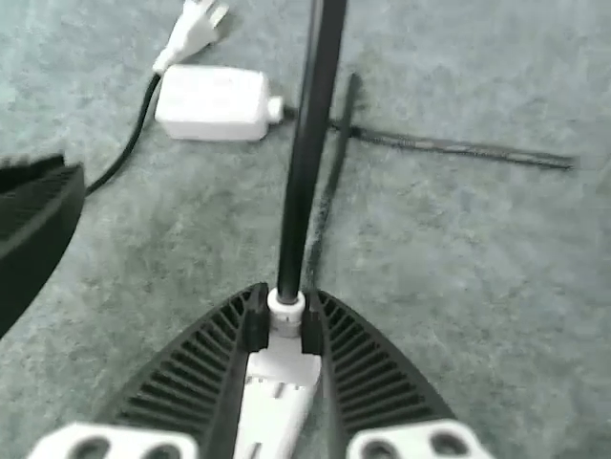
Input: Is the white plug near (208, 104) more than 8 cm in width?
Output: No
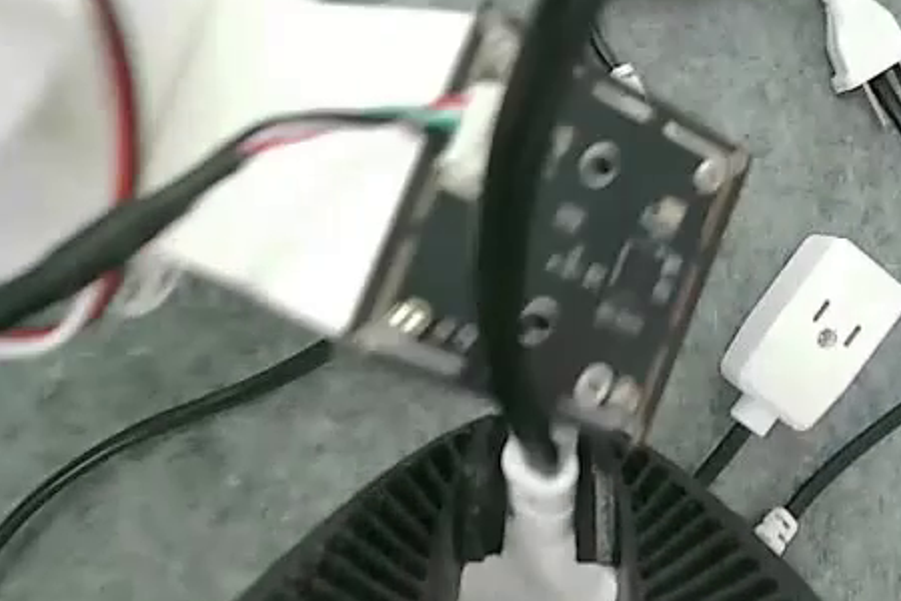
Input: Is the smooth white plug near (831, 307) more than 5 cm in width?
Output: No
